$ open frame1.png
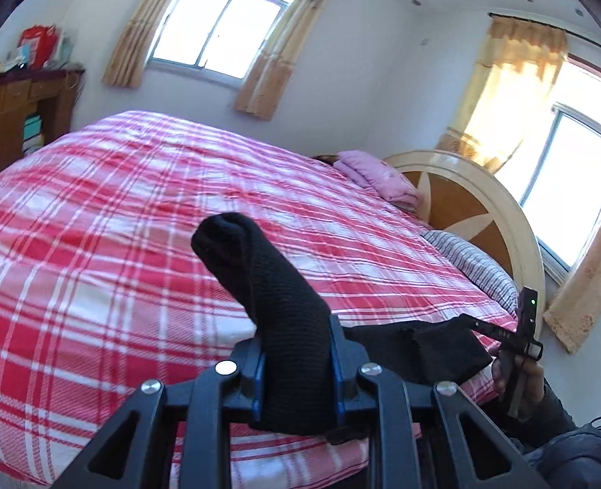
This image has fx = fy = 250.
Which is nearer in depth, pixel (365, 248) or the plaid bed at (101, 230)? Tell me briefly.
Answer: That would be the plaid bed at (101, 230).
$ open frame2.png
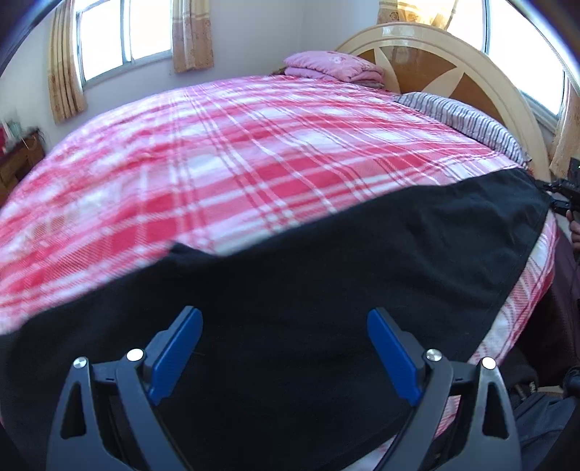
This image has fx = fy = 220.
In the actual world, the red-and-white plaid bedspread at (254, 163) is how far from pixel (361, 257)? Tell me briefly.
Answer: The distance is about 17.3 cm.
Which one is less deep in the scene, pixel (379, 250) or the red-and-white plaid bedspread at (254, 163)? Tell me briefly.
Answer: The closer one is pixel (379, 250).
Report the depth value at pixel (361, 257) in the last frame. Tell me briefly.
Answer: Looks like 14.7 cm.
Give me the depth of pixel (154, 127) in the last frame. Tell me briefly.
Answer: It's about 38.6 cm away.
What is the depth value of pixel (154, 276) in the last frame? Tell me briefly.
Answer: It's roughly 12.3 cm from the lens.
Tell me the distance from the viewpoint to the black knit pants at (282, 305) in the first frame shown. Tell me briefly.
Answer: Maybe 10.7 cm.
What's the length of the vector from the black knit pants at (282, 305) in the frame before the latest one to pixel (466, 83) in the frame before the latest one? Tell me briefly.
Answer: 216.7 cm or so.
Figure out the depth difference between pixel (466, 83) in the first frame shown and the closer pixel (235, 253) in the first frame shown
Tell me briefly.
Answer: Pixel (466, 83) in the first frame shown is 119.2 cm farther back.
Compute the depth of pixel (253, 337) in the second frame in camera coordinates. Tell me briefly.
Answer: 11.5 cm or so.
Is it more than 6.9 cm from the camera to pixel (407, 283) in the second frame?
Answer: Yep
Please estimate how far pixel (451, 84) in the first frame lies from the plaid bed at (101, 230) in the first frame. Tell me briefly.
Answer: Around 227.7 cm.
